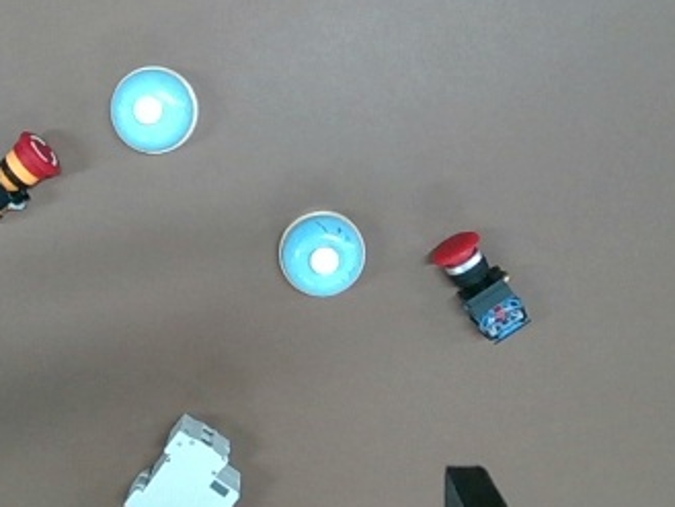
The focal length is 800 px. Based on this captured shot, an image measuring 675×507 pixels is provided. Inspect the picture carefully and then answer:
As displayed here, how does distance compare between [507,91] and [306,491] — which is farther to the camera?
[306,491]

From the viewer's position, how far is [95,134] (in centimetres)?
57.4

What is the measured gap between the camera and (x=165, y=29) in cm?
56.5

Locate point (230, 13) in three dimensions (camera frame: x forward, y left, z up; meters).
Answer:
(0.567, 0.078, 0.176)

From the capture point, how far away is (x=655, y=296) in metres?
0.628

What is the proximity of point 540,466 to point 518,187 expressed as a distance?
0.219 m

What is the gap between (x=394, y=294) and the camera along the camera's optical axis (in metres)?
0.613

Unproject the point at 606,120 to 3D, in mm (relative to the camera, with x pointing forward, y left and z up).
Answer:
(602, -198, 100)

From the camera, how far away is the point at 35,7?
55.4 centimetres

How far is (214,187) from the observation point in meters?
0.588

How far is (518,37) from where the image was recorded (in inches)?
23.09

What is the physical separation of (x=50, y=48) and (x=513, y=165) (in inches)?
13.97

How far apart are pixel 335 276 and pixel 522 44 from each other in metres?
0.219

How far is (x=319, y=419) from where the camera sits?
625mm

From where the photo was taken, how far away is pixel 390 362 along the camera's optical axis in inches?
24.46

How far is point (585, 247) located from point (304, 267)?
0.215m

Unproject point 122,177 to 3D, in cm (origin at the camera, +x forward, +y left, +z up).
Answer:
(58.1, 16.2, 5.7)

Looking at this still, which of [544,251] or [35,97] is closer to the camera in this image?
[35,97]

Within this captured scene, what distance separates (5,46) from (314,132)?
23.8 cm

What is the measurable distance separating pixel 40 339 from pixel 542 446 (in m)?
0.396

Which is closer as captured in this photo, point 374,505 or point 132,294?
point 132,294
